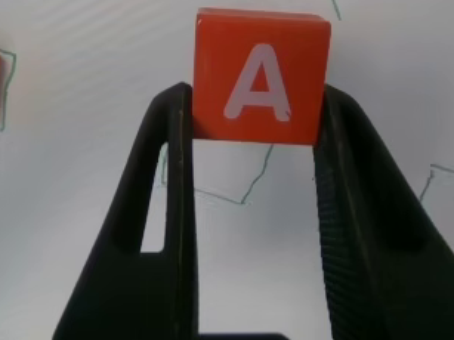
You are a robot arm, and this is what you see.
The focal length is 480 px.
The block @ x=262, y=49 — depth?
A. 7.3 centimeters
B. 10.6 centimeters
Answer: B.
I'm curious how wide the block @ x=262, y=49 is.
A. 1.7 centimeters
B. 2.9 centimeters
Answer: B.
